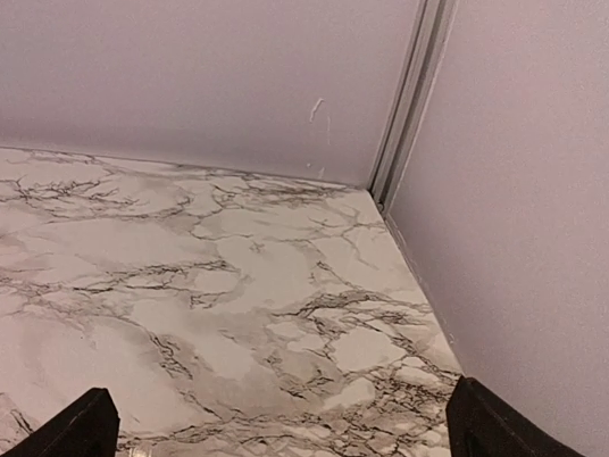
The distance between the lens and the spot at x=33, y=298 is 23cm.
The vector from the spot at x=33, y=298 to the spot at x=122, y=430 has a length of 12cm.
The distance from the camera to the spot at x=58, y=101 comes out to 41cm.
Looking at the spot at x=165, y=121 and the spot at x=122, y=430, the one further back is the spot at x=165, y=121.
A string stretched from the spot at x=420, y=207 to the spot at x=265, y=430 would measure 33cm.
